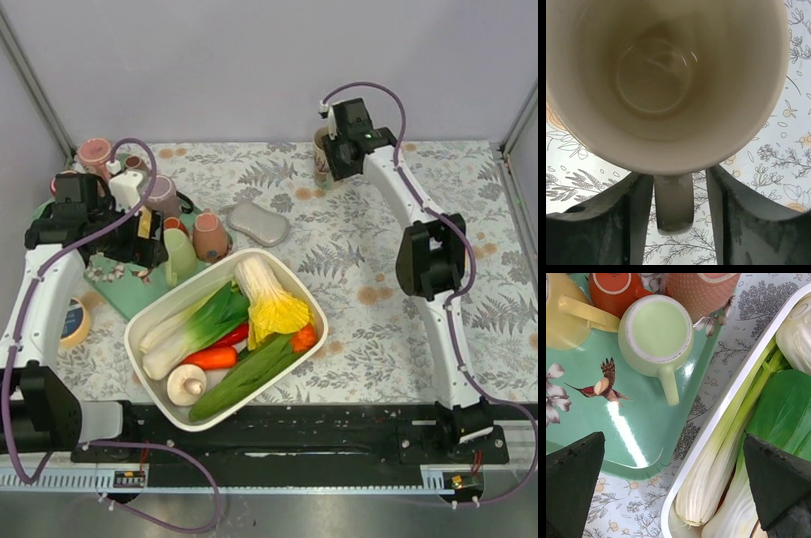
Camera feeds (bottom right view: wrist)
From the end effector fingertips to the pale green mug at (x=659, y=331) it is 10 cm.
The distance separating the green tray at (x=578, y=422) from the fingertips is 20 cm.
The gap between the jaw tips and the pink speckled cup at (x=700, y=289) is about 14 cm.
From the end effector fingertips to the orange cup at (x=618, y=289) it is 17 cm.
